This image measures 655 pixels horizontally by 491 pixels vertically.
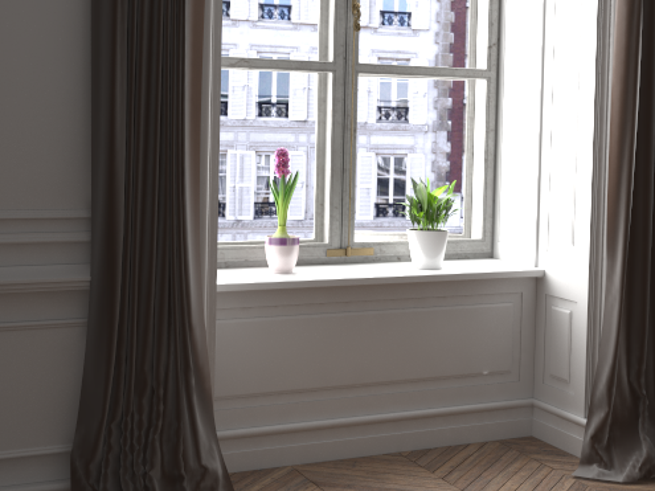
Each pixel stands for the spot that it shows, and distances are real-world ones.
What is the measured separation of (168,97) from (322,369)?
4.30 ft

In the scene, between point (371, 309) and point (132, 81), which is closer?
point (132, 81)

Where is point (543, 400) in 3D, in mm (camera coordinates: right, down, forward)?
(876, 627, 4754)

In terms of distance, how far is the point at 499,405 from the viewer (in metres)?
4.73

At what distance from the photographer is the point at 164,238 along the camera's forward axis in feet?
11.9

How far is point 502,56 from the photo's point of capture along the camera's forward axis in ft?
16.2

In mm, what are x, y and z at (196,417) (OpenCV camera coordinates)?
(-399, 525, 3687)

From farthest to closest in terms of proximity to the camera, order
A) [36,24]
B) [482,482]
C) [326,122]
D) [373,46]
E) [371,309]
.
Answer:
1. [373,46]
2. [326,122]
3. [371,309]
4. [482,482]
5. [36,24]

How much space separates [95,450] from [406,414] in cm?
138

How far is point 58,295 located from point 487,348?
1.82 metres

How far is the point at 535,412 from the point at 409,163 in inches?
131

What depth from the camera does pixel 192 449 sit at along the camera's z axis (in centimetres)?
370

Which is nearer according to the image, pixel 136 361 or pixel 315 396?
pixel 136 361

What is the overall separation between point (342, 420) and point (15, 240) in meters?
1.49

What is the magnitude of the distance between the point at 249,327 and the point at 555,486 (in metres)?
1.23

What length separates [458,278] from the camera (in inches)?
179

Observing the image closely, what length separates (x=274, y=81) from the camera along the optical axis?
24.9 ft

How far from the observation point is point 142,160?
3633mm

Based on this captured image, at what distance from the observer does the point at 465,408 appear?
467cm

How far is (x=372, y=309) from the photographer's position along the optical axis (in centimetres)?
449

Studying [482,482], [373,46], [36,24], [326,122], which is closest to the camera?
[36,24]

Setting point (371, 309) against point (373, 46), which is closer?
point (371, 309)

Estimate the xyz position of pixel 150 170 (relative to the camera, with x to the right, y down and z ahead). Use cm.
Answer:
(-54, -23, 363)
